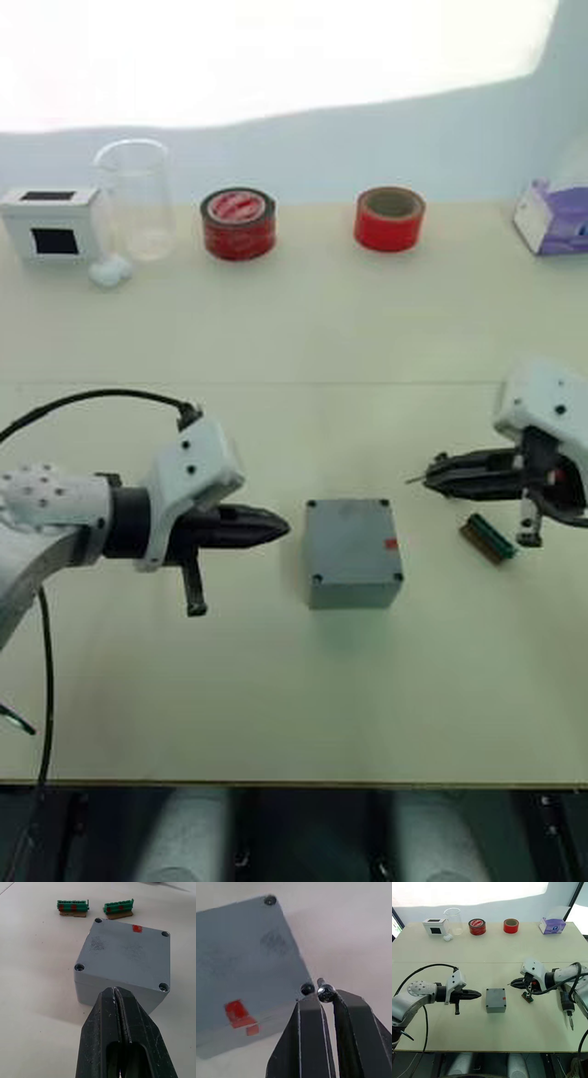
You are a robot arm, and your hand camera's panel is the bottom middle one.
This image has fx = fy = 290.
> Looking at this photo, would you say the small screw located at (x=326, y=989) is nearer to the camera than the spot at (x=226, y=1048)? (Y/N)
Y
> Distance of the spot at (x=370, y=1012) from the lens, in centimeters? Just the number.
7.7
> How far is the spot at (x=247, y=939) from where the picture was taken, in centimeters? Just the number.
16.4
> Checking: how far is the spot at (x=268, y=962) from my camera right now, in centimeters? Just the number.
15.8
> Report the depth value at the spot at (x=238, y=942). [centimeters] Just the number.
16.3
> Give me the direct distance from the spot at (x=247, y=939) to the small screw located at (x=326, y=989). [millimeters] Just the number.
79
